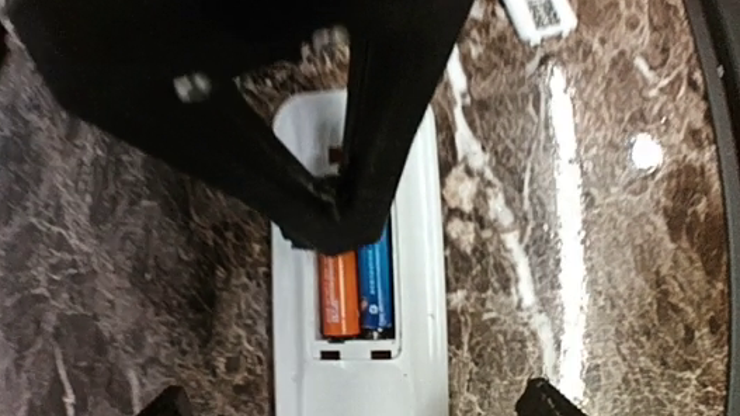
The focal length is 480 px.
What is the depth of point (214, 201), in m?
0.16
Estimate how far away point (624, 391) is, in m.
0.12
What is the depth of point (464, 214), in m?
0.15
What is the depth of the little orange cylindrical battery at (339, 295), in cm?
12.6
